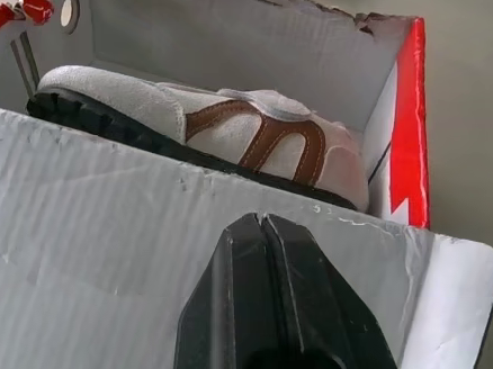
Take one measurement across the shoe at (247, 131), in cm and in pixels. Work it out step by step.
True span ~ 12.8 cm
Edges: (46, 74), (362, 164)
Span in pixels = sqrt((362 - 46)**2 + (164 - 74)**2) = 329 px
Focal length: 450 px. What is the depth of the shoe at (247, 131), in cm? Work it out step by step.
Depth = focal length * true span / span in pixels = 450 * 12.8 / 329 = 17.5 cm
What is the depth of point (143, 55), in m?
0.260
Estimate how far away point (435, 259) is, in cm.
11.9
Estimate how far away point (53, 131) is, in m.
0.128
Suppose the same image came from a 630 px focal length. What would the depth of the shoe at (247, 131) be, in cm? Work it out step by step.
Depth = focal length * true span / span in pixels = 630 * 12.8 / 329 = 24.5 cm
